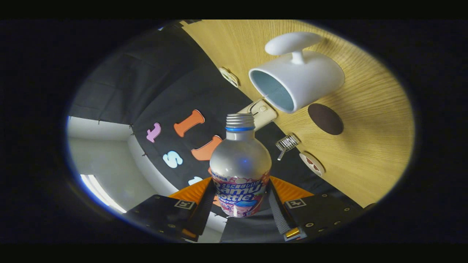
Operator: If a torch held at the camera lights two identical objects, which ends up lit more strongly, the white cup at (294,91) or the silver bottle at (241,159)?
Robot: the white cup
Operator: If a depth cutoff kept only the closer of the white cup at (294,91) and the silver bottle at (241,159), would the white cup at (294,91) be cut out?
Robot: no
